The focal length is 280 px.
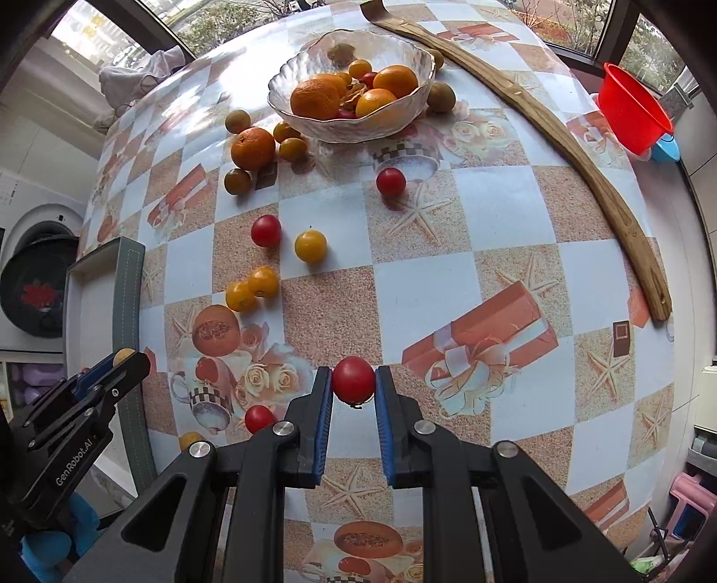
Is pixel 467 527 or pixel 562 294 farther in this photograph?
pixel 562 294

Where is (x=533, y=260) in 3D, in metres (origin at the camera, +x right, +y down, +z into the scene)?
(0.120, -0.030, 0.152)

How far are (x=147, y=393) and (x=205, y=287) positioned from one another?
0.140 m

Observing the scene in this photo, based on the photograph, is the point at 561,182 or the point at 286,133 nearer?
the point at 561,182

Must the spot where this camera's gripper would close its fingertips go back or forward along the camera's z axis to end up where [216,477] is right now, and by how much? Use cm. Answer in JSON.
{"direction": "back", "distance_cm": 6.7}

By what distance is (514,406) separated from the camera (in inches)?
5.74

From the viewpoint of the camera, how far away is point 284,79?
0.551 feet

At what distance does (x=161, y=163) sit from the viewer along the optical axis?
252 millimetres

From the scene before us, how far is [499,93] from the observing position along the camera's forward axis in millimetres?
159

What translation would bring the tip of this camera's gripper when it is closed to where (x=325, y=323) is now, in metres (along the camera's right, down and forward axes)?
(-0.018, -0.025, 0.052)

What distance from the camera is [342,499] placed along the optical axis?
6.45 inches

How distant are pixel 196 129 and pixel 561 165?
37.8 centimetres

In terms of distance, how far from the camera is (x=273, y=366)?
186 mm

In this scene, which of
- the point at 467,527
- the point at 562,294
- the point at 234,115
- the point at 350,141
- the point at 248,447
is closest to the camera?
the point at 467,527

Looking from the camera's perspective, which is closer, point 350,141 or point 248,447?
point 248,447

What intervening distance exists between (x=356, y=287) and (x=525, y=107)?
0.209 metres

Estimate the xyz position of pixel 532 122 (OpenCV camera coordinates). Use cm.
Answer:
(14.9, -15.1, 15.2)

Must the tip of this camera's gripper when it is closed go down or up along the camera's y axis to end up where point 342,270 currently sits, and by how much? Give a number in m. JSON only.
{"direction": "up", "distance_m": 0.060}

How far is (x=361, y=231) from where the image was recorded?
0.181 m

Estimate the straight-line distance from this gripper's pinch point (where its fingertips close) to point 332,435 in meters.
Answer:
0.067

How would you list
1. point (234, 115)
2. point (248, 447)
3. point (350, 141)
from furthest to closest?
point (234, 115), point (350, 141), point (248, 447)

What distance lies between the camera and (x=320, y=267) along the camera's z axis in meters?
0.186

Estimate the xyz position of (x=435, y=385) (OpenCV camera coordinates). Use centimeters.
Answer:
(5.2, 4.9, 16.0)

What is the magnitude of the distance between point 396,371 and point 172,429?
0.221 m

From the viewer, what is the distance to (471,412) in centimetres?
15.3

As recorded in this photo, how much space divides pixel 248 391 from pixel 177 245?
0.156 m

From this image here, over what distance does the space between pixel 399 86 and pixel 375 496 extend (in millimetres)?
298
